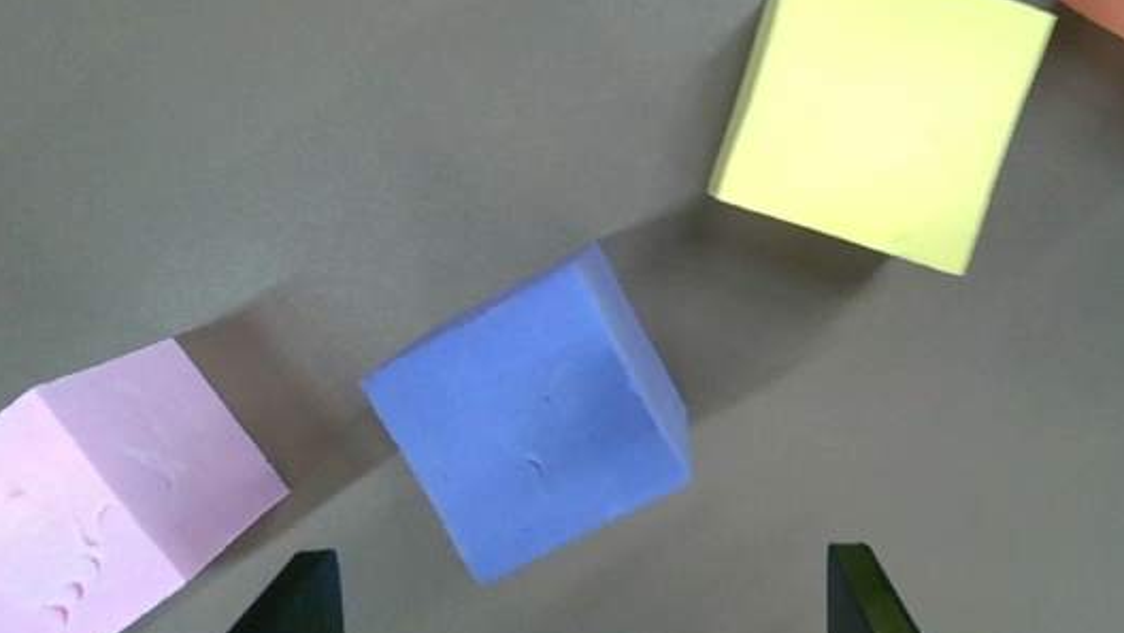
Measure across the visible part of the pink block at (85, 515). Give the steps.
Physical span ≈ 6.2 cm
Edge pixels: (4, 408), (155, 606)
Span in the image = sqrt((155 - 4)^2 + (606 - 408)^2) = 249 px
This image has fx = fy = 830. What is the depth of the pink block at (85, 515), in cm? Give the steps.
Depth = focal length * physical span / span in the image = 830 * 6.2 / 249 = 20.7 cm
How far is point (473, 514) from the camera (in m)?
0.20
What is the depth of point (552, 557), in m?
0.26
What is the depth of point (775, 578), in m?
0.26
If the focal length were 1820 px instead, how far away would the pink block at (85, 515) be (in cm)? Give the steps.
Depth = focal length * physical span / span in the image = 1820 * 6.2 / 249 = 45.3 cm
